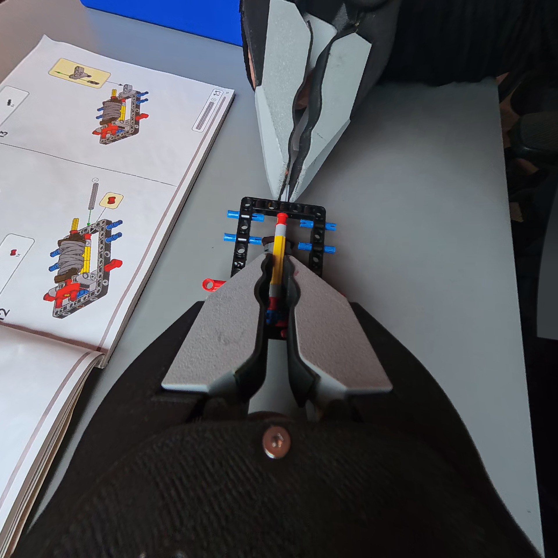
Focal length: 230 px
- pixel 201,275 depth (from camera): 6.7 inches.
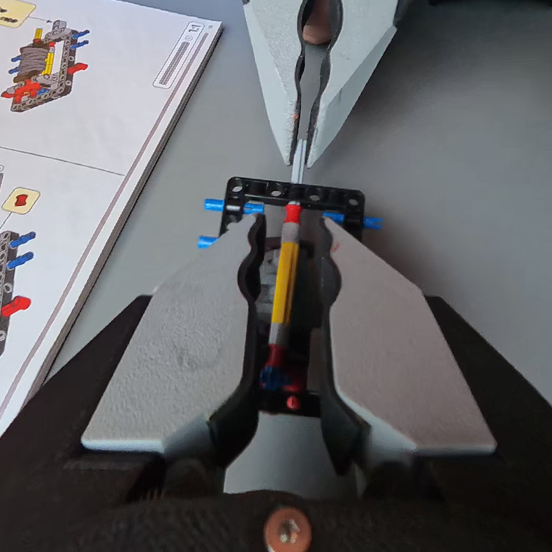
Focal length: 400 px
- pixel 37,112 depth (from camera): 8.7 inches.
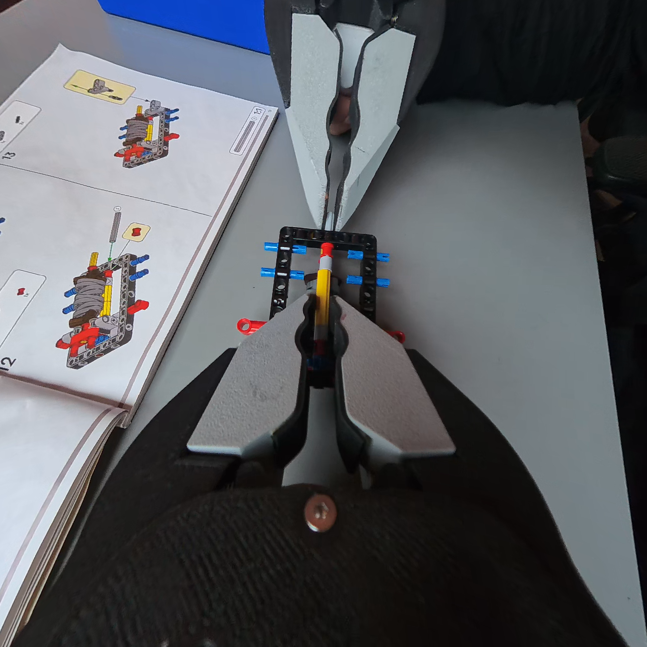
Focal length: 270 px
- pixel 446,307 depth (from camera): 7.3 inches.
